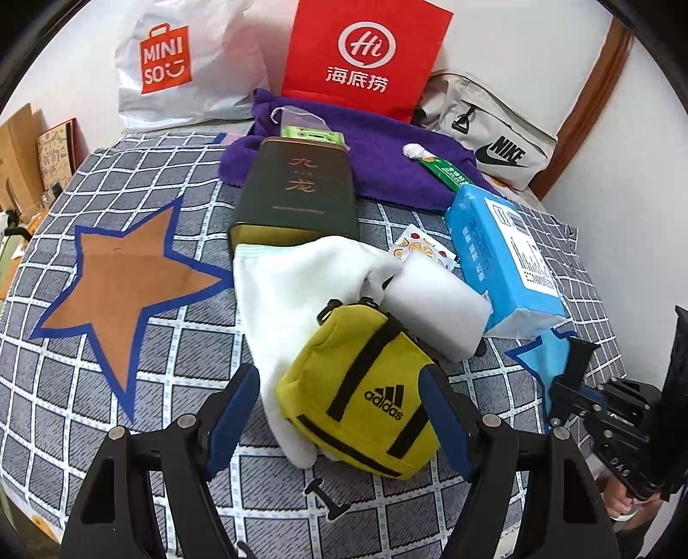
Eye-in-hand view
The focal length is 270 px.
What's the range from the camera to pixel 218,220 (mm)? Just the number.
204
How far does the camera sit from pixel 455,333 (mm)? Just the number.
173
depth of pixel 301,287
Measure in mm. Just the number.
135
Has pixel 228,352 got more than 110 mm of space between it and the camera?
yes
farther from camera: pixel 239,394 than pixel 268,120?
no
